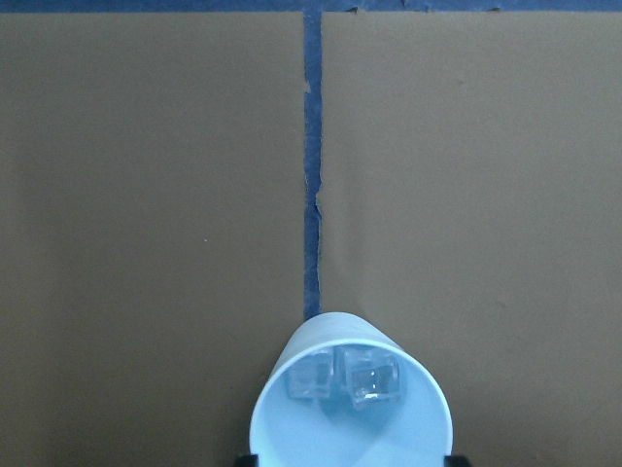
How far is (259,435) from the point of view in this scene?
0.179 metres

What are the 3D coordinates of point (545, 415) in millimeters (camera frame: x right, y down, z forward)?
(134, 106, 257)

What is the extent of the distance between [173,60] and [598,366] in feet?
0.954

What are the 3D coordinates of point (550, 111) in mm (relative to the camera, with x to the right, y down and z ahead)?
(130, -66, 244)

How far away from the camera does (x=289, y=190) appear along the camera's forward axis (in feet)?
0.805

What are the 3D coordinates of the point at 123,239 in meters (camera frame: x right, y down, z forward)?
(-0.103, 0.004, 0.246)

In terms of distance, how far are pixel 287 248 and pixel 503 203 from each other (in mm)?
122

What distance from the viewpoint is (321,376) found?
244 millimetres

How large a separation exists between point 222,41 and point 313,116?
0.062 m

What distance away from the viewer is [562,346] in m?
0.254

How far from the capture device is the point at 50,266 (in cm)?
24.7

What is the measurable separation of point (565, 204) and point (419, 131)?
91 millimetres

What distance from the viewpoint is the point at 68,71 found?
239 millimetres

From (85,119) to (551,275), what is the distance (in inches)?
10.62

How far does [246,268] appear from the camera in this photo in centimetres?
24.8

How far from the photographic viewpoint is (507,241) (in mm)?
250

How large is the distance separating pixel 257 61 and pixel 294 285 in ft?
0.402

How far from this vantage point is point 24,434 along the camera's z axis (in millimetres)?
254
